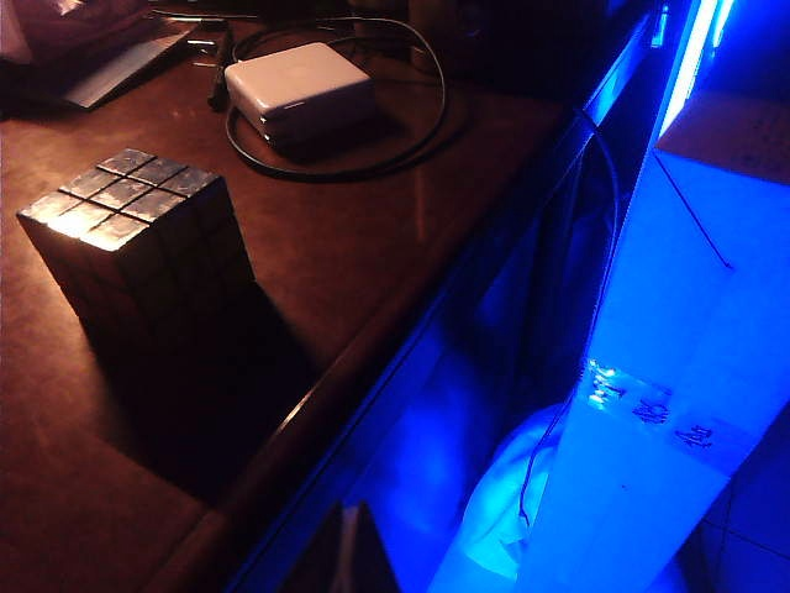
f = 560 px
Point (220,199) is 0.050m above the tabletop.
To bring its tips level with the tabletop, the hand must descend 0.088m.
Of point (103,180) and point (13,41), point (103,180) is higher.
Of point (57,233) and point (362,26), point (57,233) is higher.
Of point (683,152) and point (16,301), point (683,152) is higher.
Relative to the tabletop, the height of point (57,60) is 0.017m.
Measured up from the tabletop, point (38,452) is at 0.000m.
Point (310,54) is 0.030m above the tabletop.
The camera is 0.181m above the tabletop.
